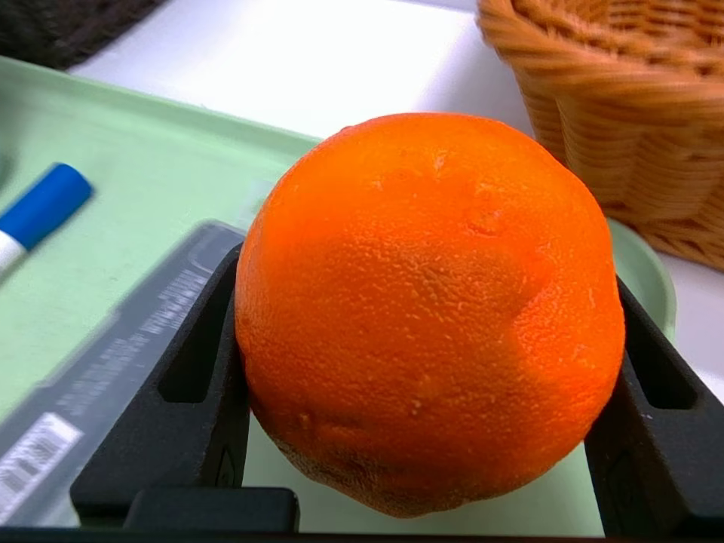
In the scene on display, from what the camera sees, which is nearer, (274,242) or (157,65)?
(274,242)

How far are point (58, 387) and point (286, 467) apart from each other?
0.238 feet

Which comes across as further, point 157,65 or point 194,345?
point 157,65

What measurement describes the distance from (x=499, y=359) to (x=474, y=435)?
1.2 cm

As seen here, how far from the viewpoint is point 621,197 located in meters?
0.175

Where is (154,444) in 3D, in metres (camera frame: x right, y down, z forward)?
(-0.032, 0.026, 0.074)

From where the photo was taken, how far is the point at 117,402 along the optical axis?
0.143 metres

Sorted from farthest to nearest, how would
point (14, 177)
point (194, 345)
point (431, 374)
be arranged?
1. point (14, 177)
2. point (194, 345)
3. point (431, 374)

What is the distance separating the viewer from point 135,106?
0.834 feet

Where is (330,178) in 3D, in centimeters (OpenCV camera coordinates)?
(-0.5, -1.5, 7.9)

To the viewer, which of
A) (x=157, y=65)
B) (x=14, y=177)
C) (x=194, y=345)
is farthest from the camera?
(x=157, y=65)

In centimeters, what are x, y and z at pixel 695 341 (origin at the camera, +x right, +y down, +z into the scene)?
(11.7, 2.4, 17.0)

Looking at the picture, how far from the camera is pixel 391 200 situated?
0.242ft

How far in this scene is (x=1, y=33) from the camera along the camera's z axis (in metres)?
0.259

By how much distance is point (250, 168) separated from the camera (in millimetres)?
230

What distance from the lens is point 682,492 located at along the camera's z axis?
0.068m

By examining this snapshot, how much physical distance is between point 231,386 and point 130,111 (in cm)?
22.0

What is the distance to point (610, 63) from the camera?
11.8cm

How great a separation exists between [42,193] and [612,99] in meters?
0.205

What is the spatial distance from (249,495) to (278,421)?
0.060 ft

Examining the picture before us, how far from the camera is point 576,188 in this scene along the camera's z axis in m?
0.083

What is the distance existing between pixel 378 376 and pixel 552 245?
3.3 centimetres

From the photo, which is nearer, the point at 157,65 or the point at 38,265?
the point at 38,265
